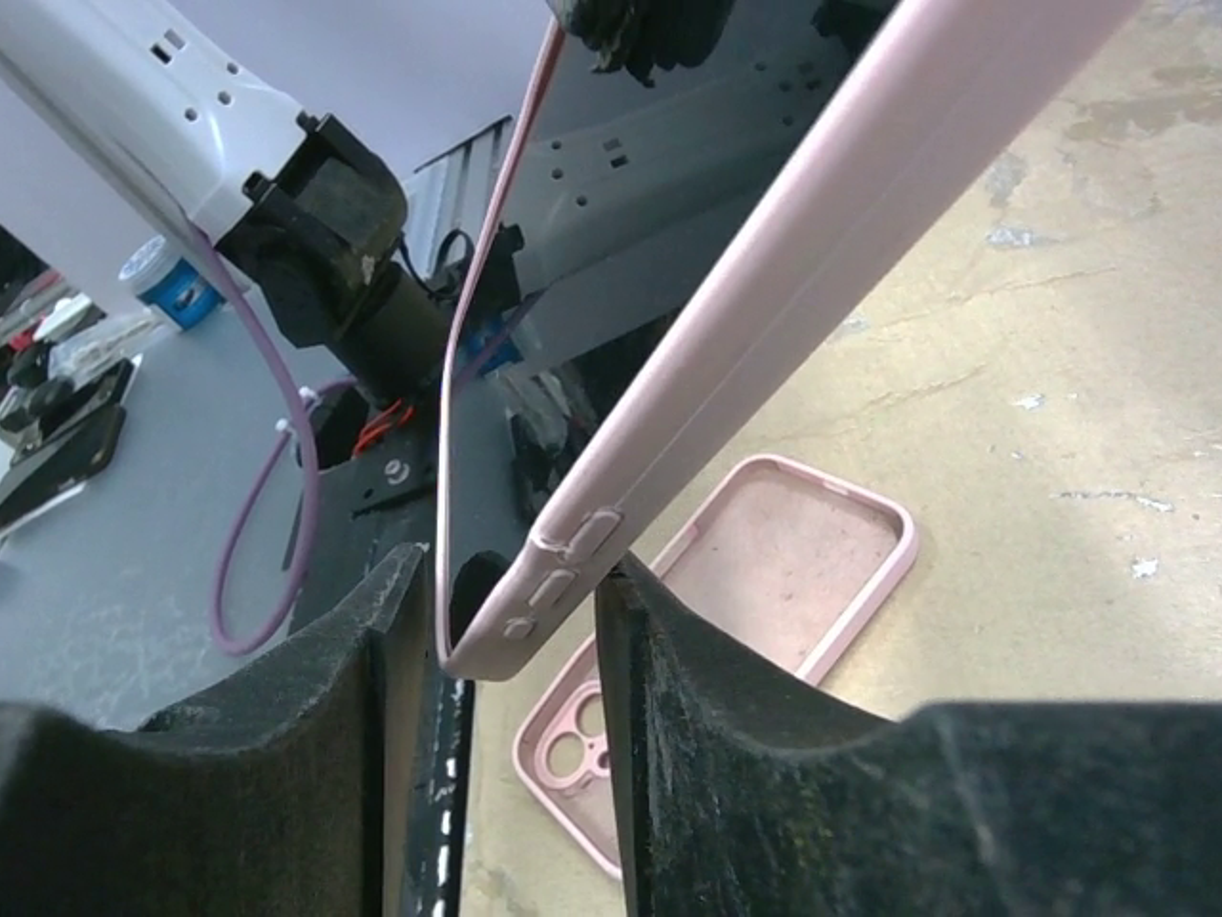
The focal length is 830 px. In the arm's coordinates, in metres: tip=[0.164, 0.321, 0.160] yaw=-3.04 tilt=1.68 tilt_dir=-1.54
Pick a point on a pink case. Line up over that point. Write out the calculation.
Pink case: at (799, 543)
Going straight down, the gripper lands at: (792, 845)
Error right in the image ≈ 0.029 m
Error up in the image ≈ 0.098 m
Image right, in the arm's axes = (cos(yaw), sin(yaw)) = (cos(-3.04), sin(-3.04)) = (-0.995, -0.101)
Image up, in the arm's axes = (-sin(yaw), cos(yaw)) = (0.101, -0.995)
Move = error right × image right + error up × image up = 0.029 × (-0.995, -0.101) + 0.098 × (0.101, -0.995) = (-0.019, -0.100) m
New position = tip + move = (0.164, 0.321) + (-0.019, -0.100) = (0.145, 0.221) m
Distance to move = √((-0.019)² + (-0.100)²) = 0.102 m
Lined up to begin with (within 0.02 m)? 0.102 ≥ 0.02, so no
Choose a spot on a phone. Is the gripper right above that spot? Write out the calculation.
Phone: at (967, 62)
Going straight down, the gripper lands at: (792, 845)
Error right in the image ≈ 0.078 m
Error up in the image ≈ -0.039 m, ignoring height (the point only appears above the landing spot because of the viewpoint)
Image right, in the arm's axes = (cos(yaw), sin(yaw)) = (cos(-3.04), sin(-3.04)) = (-0.995, -0.101)
Image up, in the arm's axes = (-sin(yaw), cos(yaw)) = (0.101, -0.995)
Move = error right × image right + error up × image up = 0.078 × (-0.995, -0.101) + (-0.039) × (0.101, -0.995) = (-0.082, 0.031) m
New position = tip + move = (0.164, 0.321) + (-0.082, 0.031) = (0.082, 0.352) m
Distance to move = √((-0.082)² + 0.031²) = 0.088 m
Lined up (within 0.02 m)? 0.088 ≥ 0.02, so no
